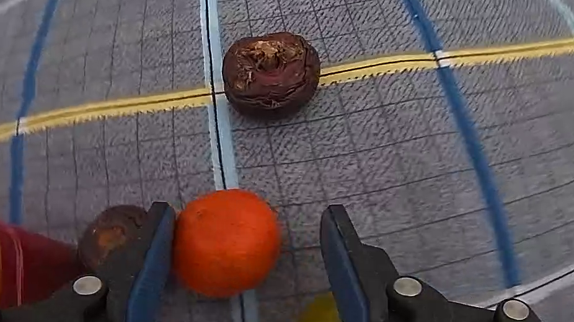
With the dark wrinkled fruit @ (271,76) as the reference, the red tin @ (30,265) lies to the left in the picture.
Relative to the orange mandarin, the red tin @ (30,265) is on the left in the image.
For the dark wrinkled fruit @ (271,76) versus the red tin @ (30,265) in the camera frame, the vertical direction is up.
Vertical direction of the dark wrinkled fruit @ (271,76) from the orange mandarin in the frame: up
